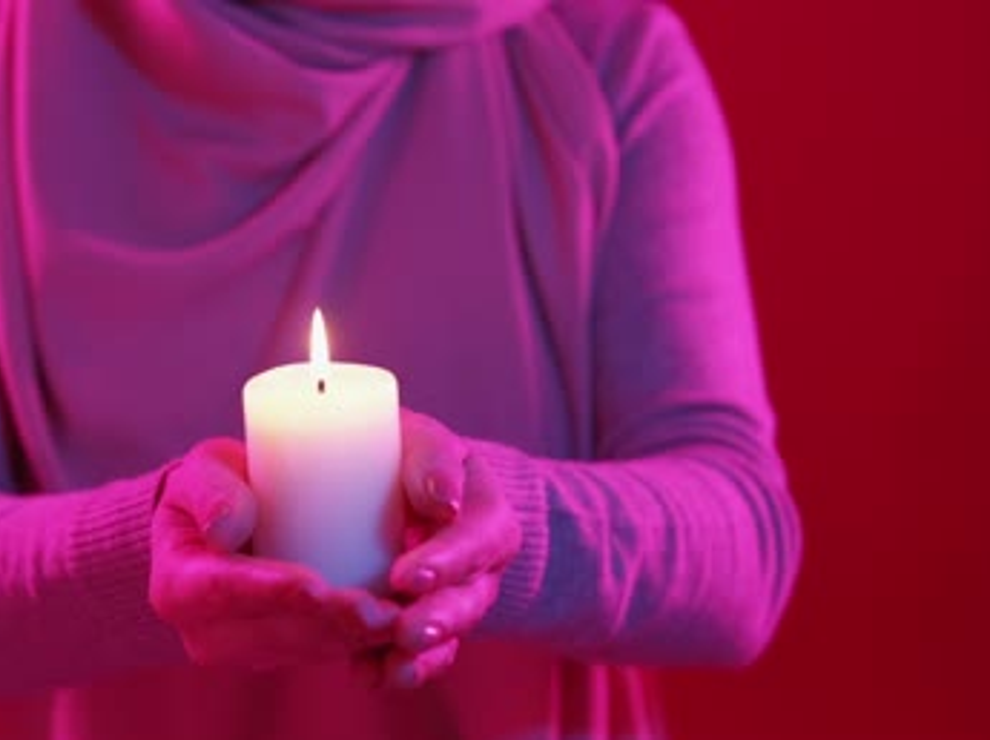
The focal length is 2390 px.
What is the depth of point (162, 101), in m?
1.413
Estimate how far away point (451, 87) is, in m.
1.422
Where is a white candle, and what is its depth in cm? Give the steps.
Pixel: (325, 466)
Edges: (314, 314), (345, 583)
Apparent span = sqrt((345 - 314)^2 + (583 - 314)^2) = 271 px
Actual span ≈ 12.0 cm
Distance = focal length * actual span / apparent span = 2390 * 12.0 / 271 = 105.8 cm
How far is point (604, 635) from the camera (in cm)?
129.2
